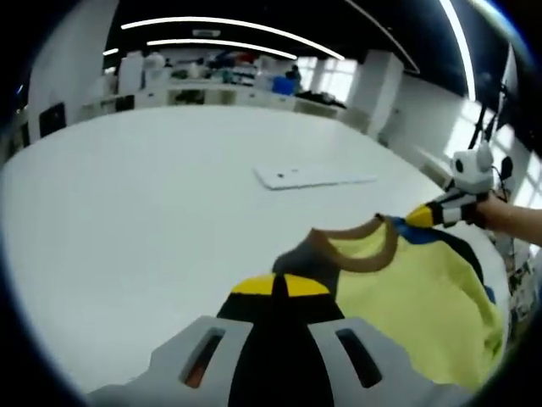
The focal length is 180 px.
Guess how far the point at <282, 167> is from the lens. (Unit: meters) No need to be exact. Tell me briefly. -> The camera sees the point at <282, 167> at a depth of 0.29 meters.
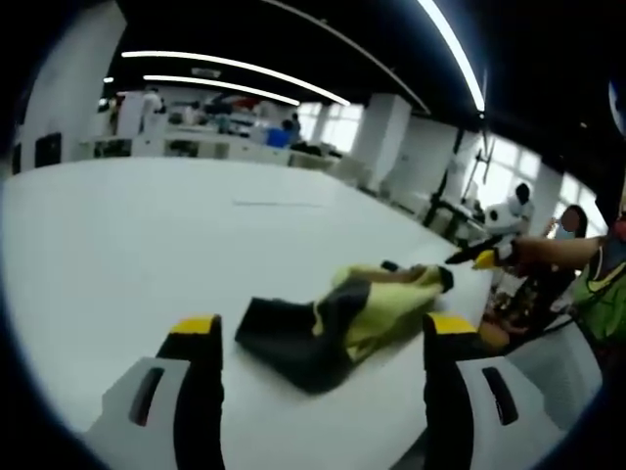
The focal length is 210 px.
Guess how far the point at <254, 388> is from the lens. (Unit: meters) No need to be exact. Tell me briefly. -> The camera sees the point at <254, 388> at a depth of 0.14 meters.
